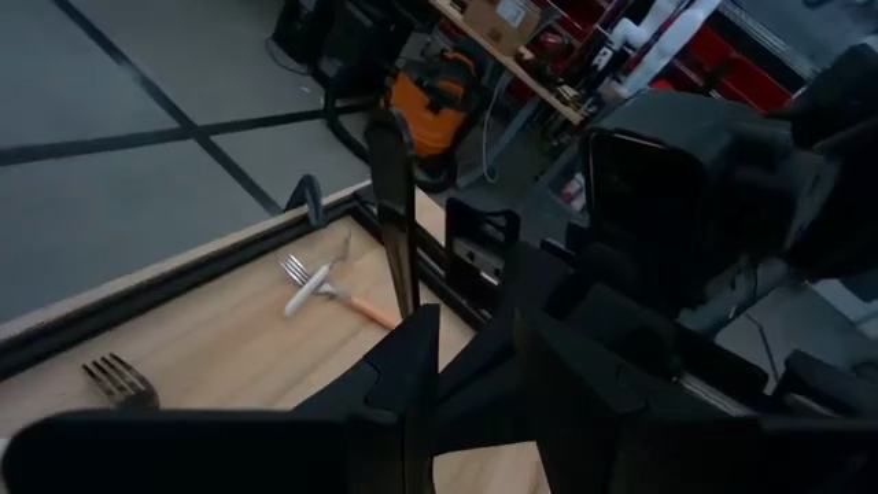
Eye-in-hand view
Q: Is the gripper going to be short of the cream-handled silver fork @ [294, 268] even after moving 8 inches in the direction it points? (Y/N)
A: Y
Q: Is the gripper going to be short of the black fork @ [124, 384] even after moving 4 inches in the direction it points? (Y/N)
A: Y
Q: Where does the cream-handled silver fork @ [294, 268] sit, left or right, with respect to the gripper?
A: left
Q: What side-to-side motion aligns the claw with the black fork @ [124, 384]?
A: left by 9.7 inches
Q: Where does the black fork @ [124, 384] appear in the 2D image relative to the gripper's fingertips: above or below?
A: below
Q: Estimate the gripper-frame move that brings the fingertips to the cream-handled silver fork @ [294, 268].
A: left by 7.0 inches; down by 5.3 inches; forward by 14.4 inches
